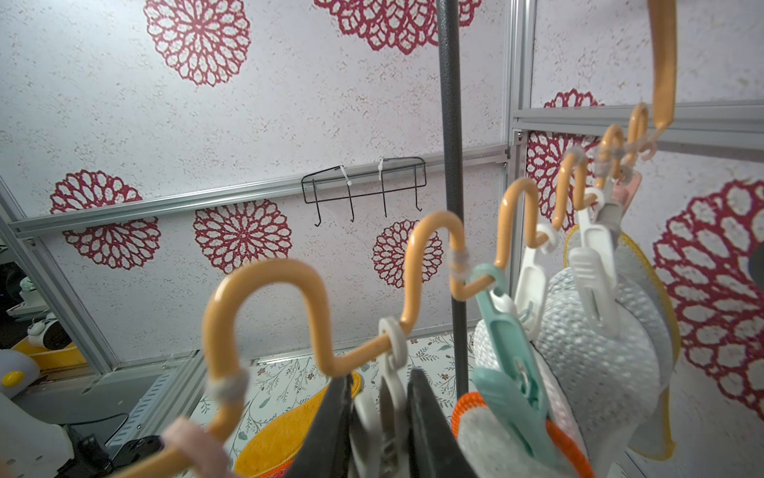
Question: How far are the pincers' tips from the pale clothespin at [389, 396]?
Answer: approximately 12 millimeters

